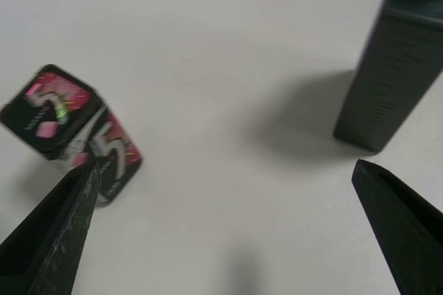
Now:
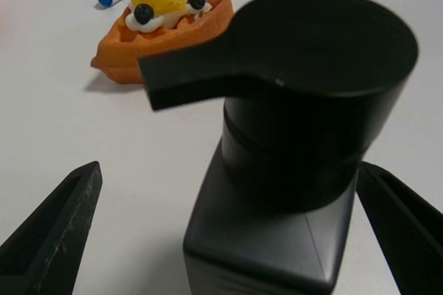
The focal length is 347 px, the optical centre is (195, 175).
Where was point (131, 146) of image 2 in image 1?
[277, 6]
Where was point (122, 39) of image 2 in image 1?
out of view
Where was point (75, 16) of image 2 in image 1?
out of view
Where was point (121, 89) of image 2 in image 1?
out of view
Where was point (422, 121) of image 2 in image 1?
out of view
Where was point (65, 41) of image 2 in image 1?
out of view
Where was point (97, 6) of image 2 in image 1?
out of view
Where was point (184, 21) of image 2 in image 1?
out of view
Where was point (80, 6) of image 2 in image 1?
out of view
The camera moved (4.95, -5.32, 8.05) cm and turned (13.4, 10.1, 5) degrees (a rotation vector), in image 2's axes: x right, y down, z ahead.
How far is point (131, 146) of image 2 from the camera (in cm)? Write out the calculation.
Match in image 1: (277, 6)
Lens distortion: small
Corrected for the turn = (277, 6) rotated by (-13.4, -10.1, -5) degrees = (200, 97)
Parallax in x = 200 - 131 = 69 px
Pixels from centre = 200 - 195 = 5 px
Depth = (focal length * move right - pixels from centre * move ahead) / parallax = (347 * 4.95 - 5 * 8.05) / 69 = (1717.65 - 40.25) / 69 = 1677.4 / 69 = 24.3 cm
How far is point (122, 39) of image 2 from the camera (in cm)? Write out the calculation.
Match in image 1: out of view, so can't triangulate
Depth by eye ≈ 25.5 cm
